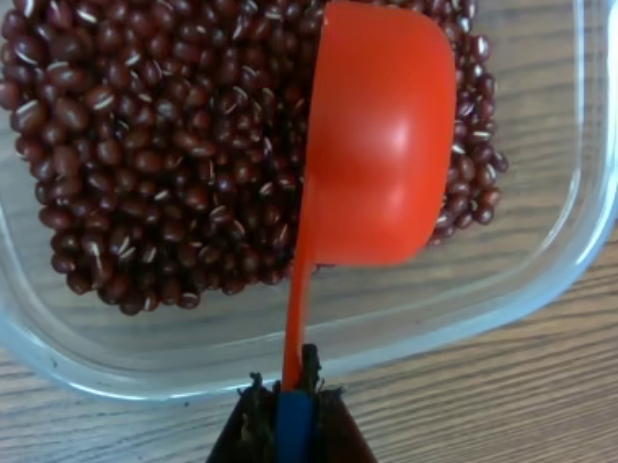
The depth of the point at [10, 379] is 18.6 cm.
The depth of the point at [532, 264] is 22.7 cm.
The depth of the point at [224, 41] is 13.8 cm.
The depth of the point at [574, 346] is 24.5 cm.
